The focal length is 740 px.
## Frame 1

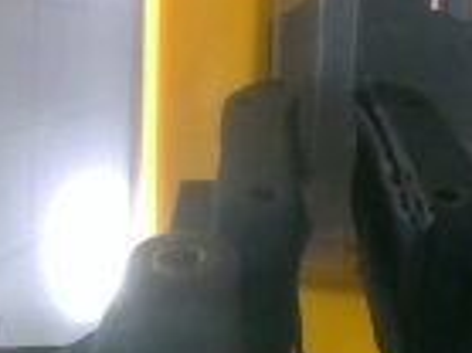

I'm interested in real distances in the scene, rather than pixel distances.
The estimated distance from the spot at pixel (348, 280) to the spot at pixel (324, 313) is five millimetres.
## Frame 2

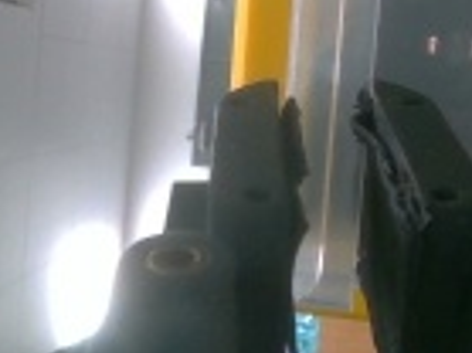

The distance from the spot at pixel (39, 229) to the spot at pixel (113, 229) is seven hundred seven millimetres.
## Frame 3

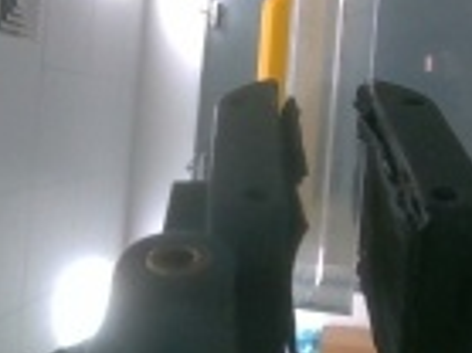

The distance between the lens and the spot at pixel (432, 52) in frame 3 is one hundred sixty-five millimetres.
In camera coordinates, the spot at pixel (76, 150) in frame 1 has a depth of three thousand six hundred twenty-three millimetres.
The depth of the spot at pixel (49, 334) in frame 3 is three thousand five hundred ninety millimetres.
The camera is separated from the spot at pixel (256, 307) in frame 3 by seventy-nine millimetres.
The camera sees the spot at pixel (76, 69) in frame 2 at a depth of three thousand five hundred fourteen millimetres.
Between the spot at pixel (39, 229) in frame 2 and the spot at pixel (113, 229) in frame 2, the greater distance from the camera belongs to the spot at pixel (113, 229) in frame 2.
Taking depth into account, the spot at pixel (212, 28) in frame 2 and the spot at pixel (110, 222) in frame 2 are one thousand one hundred eighty-two millimetres apart.
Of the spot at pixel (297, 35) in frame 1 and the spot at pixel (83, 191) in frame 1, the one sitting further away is the spot at pixel (83, 191) in frame 1.
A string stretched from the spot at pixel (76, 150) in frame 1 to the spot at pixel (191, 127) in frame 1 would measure three thousand six hundred seventeen millimetres.
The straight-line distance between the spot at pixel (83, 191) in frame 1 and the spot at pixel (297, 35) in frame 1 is three thousand seven hundred fifteen millimetres.
